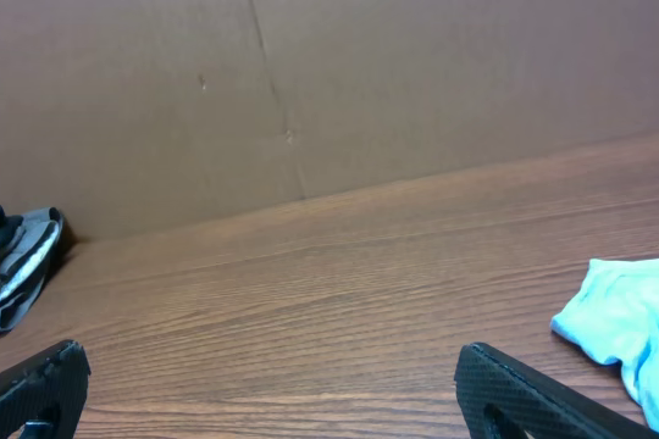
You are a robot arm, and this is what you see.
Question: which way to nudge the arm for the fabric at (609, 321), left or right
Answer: right

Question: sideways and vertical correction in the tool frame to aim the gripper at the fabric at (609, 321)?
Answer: right by 23.2 cm, down by 10.6 cm

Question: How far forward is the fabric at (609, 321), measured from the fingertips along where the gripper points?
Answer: 14.6 cm

